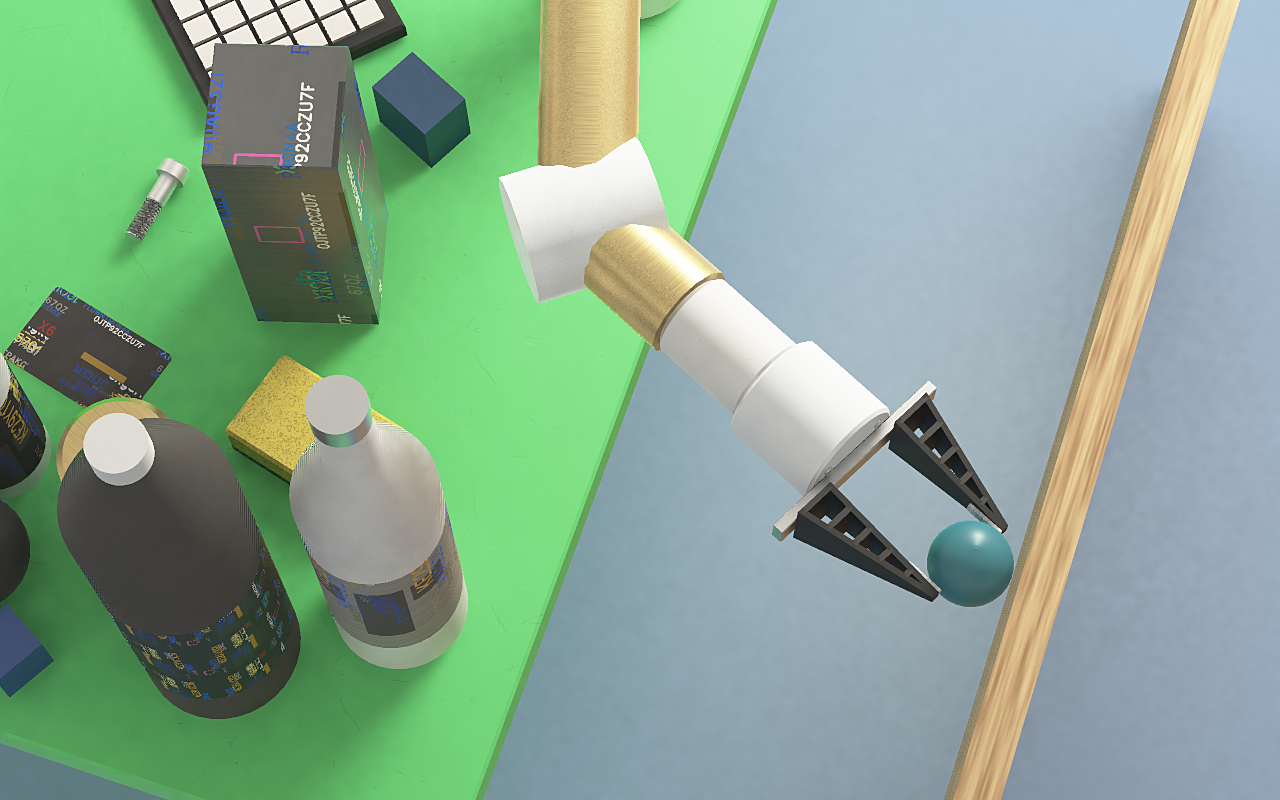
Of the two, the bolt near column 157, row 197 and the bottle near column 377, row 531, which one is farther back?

The bolt

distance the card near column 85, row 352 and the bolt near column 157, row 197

10 centimetres

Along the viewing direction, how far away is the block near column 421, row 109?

165 centimetres

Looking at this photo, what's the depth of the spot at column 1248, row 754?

219 centimetres

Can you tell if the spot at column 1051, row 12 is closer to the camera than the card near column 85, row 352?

No

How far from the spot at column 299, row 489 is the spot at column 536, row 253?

18 centimetres

